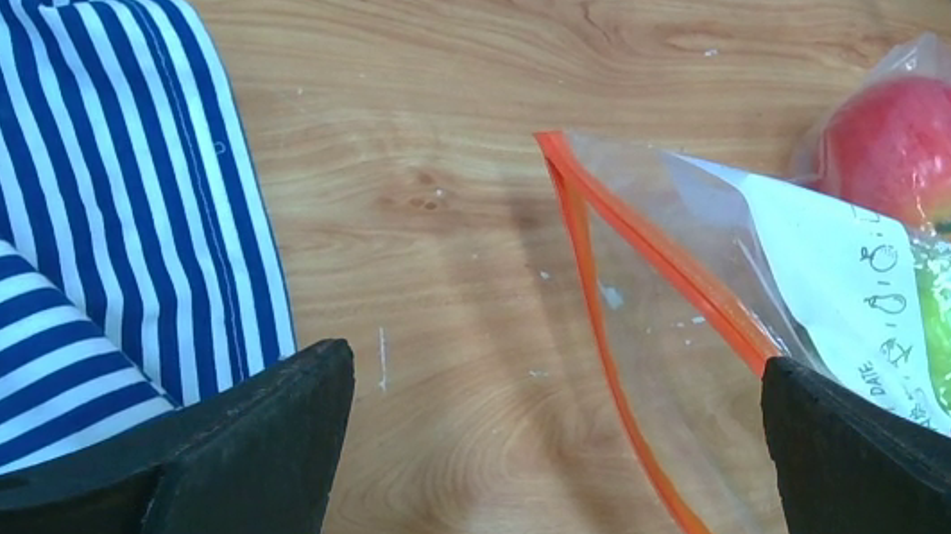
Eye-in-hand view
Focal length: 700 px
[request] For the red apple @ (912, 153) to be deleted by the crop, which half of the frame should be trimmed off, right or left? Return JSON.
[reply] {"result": "right"}
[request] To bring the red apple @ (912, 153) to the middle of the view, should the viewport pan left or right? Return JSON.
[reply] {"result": "right"}
